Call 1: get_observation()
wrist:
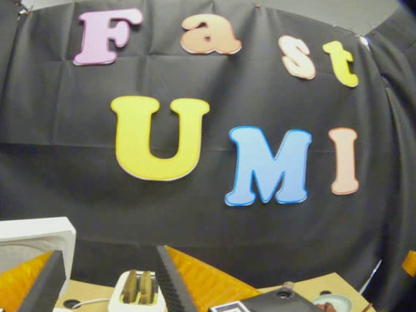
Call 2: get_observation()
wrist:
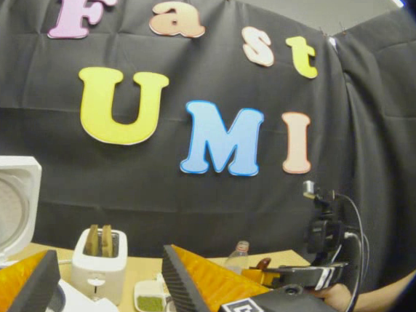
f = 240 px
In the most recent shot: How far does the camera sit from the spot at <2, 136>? 25.6 inches, roughly.
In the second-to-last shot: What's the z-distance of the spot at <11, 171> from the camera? The spot at <11, 171> sits about 27.0 inches away.
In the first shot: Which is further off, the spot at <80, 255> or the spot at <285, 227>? The more distant is the spot at <285, 227>.
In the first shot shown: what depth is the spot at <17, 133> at Depth: 27.4 inches.
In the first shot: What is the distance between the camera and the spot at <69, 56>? It's 30.8 inches away.
